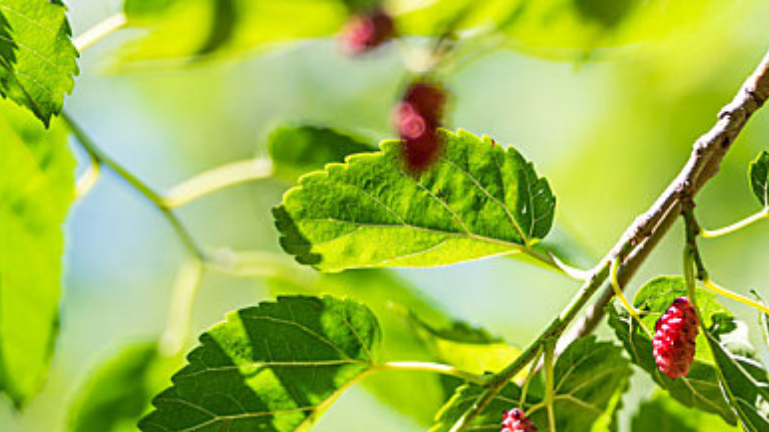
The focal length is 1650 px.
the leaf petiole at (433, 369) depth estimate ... 0.320 m
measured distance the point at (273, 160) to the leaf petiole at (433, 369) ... 0.124 m
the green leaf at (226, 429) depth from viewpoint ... 0.305 m
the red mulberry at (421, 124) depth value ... 0.350 m
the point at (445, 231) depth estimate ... 0.305 m
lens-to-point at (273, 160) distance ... 0.424 m
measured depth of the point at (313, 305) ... 0.316 m
